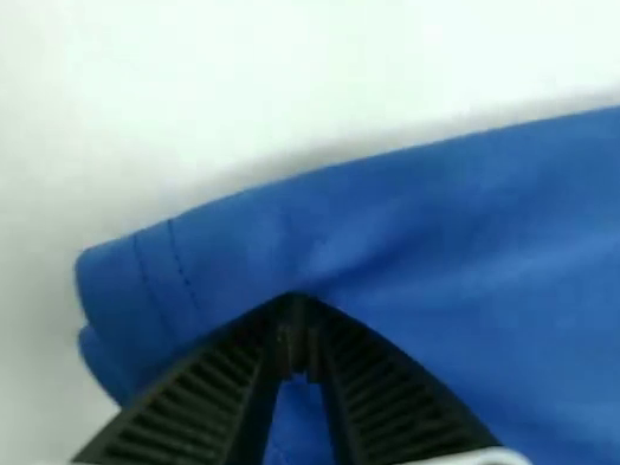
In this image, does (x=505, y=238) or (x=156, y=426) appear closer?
(x=156, y=426)

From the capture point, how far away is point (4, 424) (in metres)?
0.15

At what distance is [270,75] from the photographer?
0.387ft

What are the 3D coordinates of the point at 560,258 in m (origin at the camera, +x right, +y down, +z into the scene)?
(0.065, 0.007, 0.137)

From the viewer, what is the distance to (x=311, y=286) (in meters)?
0.13

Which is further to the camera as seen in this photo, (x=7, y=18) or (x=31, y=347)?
(x=31, y=347)

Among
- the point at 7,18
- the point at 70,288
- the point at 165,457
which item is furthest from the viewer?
the point at 70,288

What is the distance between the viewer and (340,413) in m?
0.09

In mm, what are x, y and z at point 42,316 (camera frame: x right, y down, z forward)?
(-68, 21, 140)

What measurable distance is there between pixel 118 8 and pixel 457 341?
0.378ft

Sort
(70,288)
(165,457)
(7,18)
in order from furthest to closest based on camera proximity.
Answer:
(70,288)
(7,18)
(165,457)

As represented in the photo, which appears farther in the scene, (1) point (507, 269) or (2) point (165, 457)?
(1) point (507, 269)

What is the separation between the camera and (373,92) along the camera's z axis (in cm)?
12.0

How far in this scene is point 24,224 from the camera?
0.13 meters

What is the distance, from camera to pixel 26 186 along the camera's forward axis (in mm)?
127

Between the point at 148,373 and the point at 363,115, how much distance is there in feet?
0.27

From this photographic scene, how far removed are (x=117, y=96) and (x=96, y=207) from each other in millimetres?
27

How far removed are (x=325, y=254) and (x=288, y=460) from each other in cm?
6.4

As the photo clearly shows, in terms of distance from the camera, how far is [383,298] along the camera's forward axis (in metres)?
0.14

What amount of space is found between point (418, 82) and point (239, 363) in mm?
72

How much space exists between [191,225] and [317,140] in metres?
0.04

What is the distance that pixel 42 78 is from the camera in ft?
0.39

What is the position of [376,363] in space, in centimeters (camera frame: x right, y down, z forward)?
(1.3, 2.6, 10.4)
